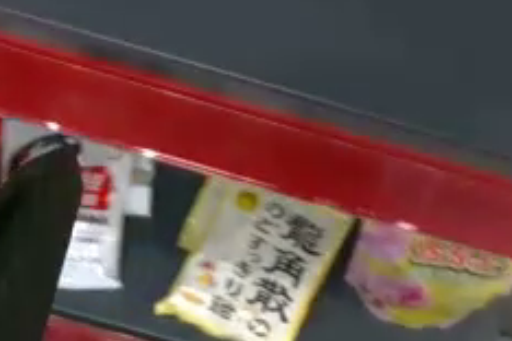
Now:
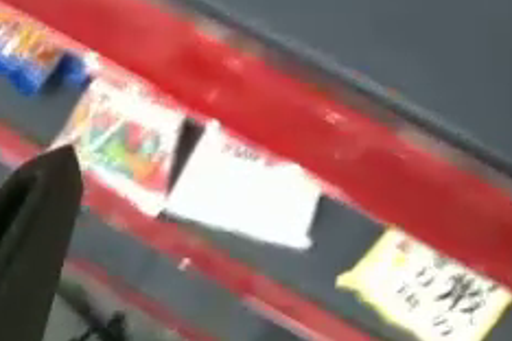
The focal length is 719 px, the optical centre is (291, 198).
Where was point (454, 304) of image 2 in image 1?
[264, 306]
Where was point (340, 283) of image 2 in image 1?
[158, 311]
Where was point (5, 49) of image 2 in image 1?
out of view
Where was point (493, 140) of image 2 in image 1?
[215, 63]
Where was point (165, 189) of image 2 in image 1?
out of view
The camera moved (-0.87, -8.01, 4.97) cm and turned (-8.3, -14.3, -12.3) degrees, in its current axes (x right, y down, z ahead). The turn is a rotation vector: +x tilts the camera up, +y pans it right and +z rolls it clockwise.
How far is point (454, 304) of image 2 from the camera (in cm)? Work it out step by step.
Match in image 1: (264, 306)
Lens distortion: small
With the camera's turn undone = (264, 306) rotated by (8.3, 14.3, 12.3) degrees = (432, 214)
Parallax in y = 214 − 304 = -90 px
Pixels from centre = 214 − 198 = 16 px
Depth = (focal length × move down − pixels from centre × move ahead) / parallax = (719 × (-8.01) − 16 × 4.97) / (-90) = (-5759.19 − 79.52) / (-90) = -5838.71 / (-90) = 64.9 cm
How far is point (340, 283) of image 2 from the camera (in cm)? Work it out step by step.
Match in image 1: (158, 311)
Lens distortion: small
With the camera's turn undone = (158, 311) rotated by (8.3, 14.3, 12.3) degrees = (329, 194)
Parallax in y = 194 − 283 = -89 px
Pixels from centre = 194 − 198 = -4 px
Depth = (focal length × move down − pixels from centre × move ahead) / parallax = (719 × (-8.01) − (-4) × 4.97) / (-89) = (-5759.19 − (-19.88)) / (-89) = -5739.31 / (-89) = 64.5 cm
